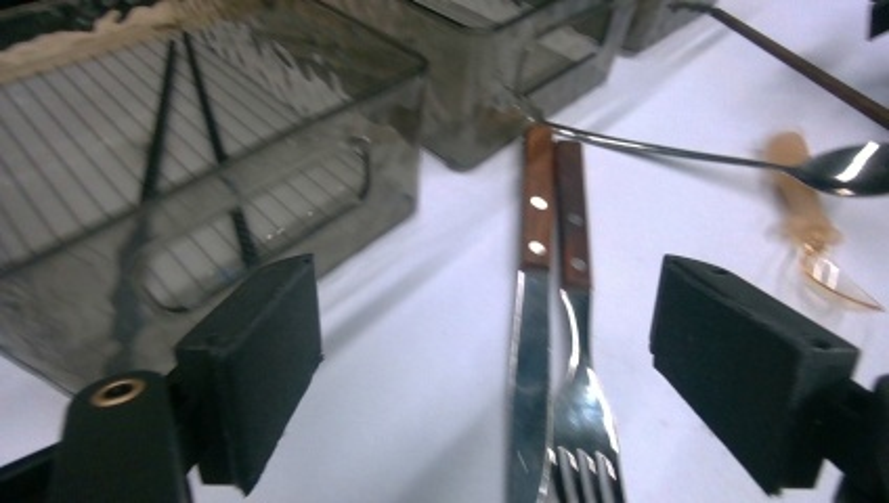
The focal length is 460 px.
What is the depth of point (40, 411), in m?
0.155
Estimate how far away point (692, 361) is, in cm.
8.5
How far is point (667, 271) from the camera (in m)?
0.091
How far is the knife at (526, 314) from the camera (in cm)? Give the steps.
Real span ≈ 1.4 cm
Edge pixels: (513, 314), (547, 314)
Span in the image = 547 - 513 = 34 px
Distance from the camera = focal length × real span / span in the image = 460 × 1.4 / 34 = 18.9 cm
